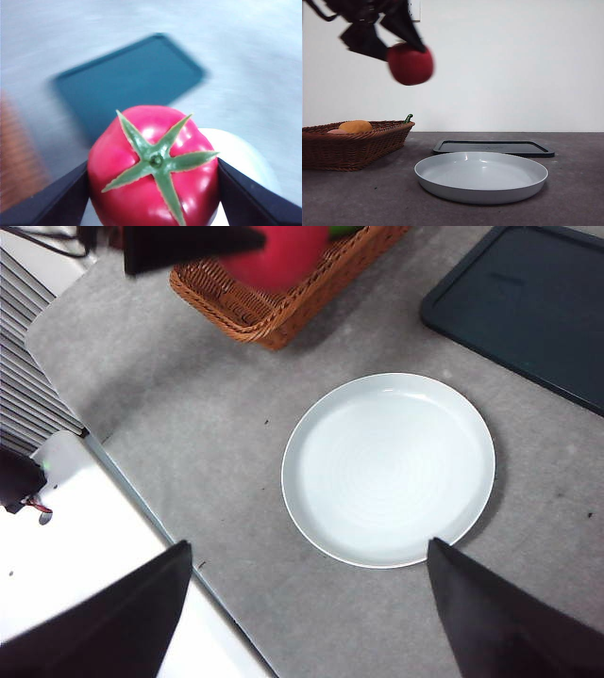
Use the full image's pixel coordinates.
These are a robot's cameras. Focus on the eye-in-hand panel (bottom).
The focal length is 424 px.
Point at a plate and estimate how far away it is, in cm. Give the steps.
Pixel: (389, 469)
Opposite edges: (281, 470), (495, 470)
Size in pixels = 495 - 281 = 214 px
Real size ≈ 18.6 cm
Distance from the camera = focal length * real size / size in pixels = 424 * 18.6 / 214 = 36.9 cm
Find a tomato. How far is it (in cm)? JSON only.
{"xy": [284, 255], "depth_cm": 28.5}
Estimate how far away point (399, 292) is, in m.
0.472
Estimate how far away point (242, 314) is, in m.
0.529
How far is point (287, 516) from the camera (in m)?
0.401
